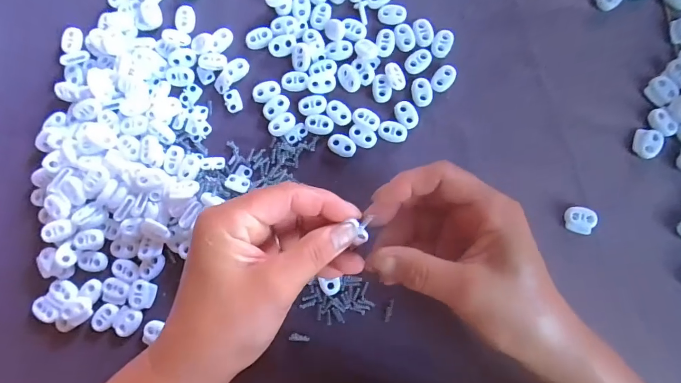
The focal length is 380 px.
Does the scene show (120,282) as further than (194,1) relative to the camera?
No

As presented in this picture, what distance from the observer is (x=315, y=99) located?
0.998 ft

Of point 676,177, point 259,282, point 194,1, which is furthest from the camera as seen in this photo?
point 194,1

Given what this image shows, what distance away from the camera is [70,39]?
0.323 metres

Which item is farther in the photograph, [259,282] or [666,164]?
[666,164]

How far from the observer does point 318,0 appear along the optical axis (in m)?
0.314

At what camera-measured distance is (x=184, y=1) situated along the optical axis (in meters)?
0.325

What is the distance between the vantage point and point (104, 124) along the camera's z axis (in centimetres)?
30.2

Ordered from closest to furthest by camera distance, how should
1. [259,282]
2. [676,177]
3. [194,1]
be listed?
[259,282], [676,177], [194,1]

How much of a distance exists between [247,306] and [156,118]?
0.193 meters

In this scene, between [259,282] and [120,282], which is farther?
[120,282]

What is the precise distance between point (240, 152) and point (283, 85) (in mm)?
65

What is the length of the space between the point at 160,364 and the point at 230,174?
148 mm

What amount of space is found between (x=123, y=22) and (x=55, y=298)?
23.0cm

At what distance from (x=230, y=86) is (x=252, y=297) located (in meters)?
0.190

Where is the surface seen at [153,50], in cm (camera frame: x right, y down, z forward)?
(-15.4, -11.6, 31.3)

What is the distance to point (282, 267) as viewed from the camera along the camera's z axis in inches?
7.65

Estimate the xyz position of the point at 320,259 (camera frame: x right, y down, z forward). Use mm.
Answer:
(-11, 37, 210)

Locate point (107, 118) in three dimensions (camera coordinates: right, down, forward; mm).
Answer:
(-187, -58, 305)

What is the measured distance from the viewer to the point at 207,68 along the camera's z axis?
31.4 cm

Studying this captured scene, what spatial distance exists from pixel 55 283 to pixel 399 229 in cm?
26.8

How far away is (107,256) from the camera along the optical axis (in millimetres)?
303

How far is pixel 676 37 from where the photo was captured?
297 mm
